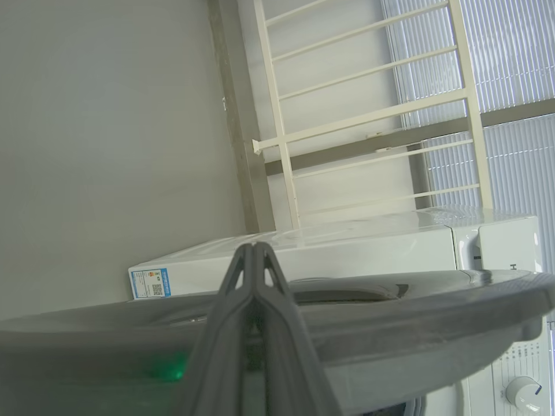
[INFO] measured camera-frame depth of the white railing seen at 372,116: 1041 mm
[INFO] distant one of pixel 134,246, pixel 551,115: pixel 551,115
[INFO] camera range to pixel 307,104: 1115 mm
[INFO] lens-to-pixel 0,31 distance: 446 mm
